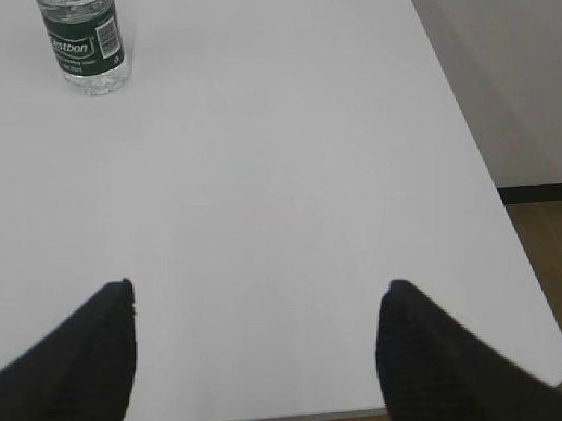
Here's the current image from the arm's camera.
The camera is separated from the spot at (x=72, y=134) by 44 centimetres.
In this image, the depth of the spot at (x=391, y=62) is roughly 51 centimetres.
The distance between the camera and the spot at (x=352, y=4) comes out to 56 centimetres.
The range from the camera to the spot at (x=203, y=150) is 44 centimetres.
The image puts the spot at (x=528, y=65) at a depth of 94 centimetres.
